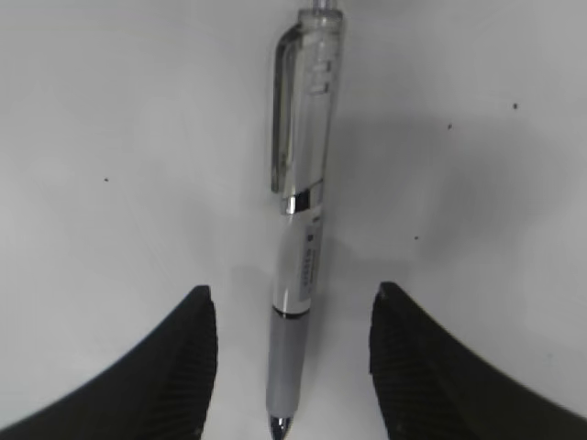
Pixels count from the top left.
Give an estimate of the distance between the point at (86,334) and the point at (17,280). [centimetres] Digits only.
2.9

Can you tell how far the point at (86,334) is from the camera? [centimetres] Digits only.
15.8

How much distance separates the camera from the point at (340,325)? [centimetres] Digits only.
14.6

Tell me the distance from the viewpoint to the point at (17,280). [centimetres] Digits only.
15.3

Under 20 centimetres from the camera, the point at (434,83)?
yes

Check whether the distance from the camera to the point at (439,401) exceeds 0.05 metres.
yes

